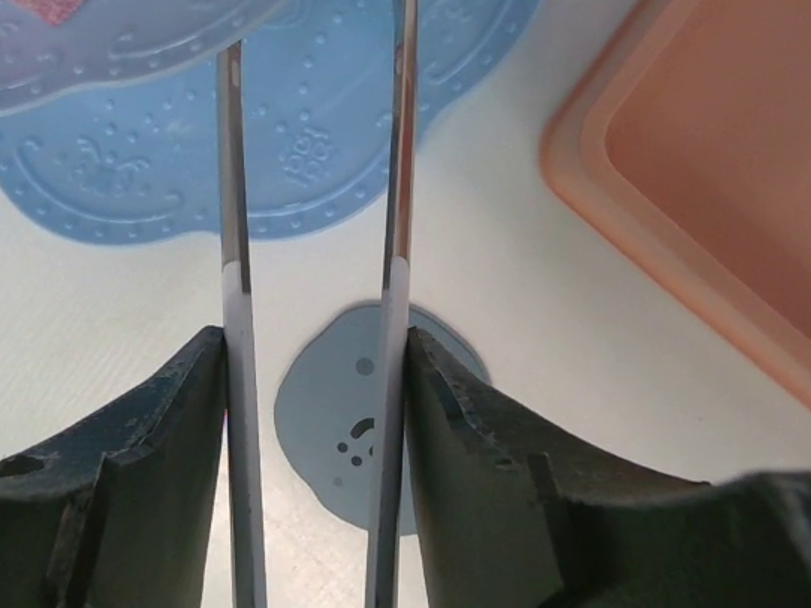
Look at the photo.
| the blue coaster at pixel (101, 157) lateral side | left |
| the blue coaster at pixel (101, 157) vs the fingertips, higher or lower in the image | higher |
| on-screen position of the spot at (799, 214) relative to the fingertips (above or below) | above |
